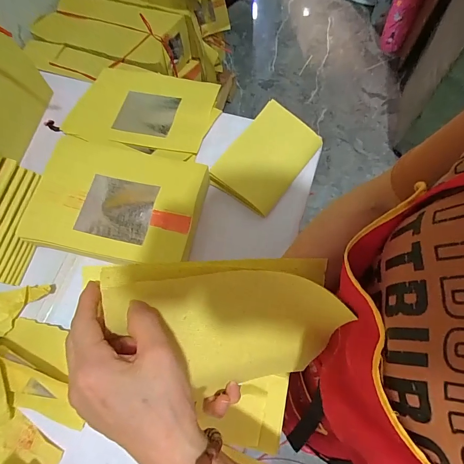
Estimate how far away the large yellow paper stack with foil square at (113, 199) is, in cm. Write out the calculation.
Endpoints: (35, 188), (197, 223)
Actual size ≈ 24.0 cm
Size in the image = √((197 − 35)² + (223 − 188)²) = 166 px
Focal length ≈ 320 px
Distance from the camera = focal length × actual size / size in the image = 320 × 24.0 / 166 = 46.3 cm
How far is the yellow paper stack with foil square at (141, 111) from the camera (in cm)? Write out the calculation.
Endpoints: (79, 99), (215, 120)
Actual size ≈ 23.8 cm
Size in the image = √((215 − 79)² + (120 − 99)²) = 138 px
Distance from the camera = focal length × actual size / size in the image = 320 × 23.8 / 138 = 55.2 cm
